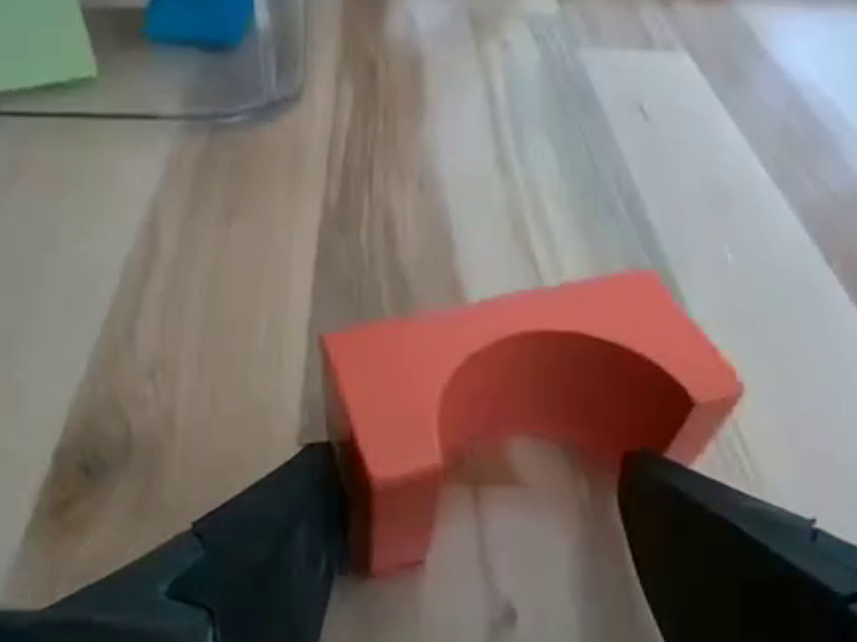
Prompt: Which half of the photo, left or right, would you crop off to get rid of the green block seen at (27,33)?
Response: Left

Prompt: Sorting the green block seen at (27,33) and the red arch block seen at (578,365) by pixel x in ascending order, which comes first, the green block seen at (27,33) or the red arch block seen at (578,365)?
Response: The green block

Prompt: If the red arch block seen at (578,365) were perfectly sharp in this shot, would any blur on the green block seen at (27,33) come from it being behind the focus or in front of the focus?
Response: Behind the focus

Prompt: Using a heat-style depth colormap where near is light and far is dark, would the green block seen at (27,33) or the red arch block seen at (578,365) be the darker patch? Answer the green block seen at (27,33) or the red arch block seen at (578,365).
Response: The green block

